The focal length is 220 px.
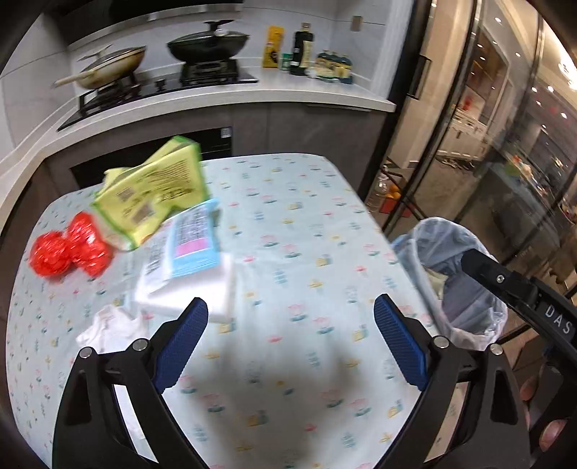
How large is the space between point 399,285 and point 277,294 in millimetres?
154

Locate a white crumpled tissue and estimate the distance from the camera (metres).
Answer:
[111,324], 0.175 metres

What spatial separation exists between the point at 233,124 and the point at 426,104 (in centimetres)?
182.5

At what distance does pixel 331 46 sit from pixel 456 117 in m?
2.234

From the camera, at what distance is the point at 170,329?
0.078 meters

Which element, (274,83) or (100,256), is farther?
(274,83)

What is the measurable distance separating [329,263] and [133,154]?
669 mm

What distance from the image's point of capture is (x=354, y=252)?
0.281m

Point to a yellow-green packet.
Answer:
(152,194)

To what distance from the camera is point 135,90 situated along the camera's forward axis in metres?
0.480

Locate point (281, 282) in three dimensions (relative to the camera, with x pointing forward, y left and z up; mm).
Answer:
(243, 8, -53)

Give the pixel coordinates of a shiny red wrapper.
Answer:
(64, 249)

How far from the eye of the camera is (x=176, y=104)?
48.0 centimetres

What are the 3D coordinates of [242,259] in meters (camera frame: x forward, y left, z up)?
(0.256, 0.054, -0.030)

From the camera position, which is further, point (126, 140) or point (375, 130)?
point (375, 130)

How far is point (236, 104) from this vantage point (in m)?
0.567

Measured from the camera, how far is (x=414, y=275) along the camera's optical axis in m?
0.264

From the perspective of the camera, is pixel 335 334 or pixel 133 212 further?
pixel 133 212

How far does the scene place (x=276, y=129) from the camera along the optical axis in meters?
0.685

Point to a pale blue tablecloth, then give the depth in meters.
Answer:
(288,253), 0.270 meters

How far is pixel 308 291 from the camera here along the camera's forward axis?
0.239m
